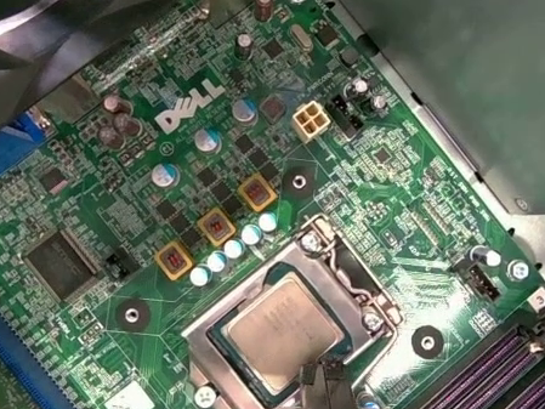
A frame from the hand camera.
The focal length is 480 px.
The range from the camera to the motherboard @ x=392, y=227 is 176 millimeters.
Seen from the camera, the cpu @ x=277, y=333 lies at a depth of 167 millimeters.
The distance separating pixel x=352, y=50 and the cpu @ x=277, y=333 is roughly 105 millimeters.
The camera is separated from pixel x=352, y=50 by 174 millimeters.
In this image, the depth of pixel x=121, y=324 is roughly 171 millimeters.
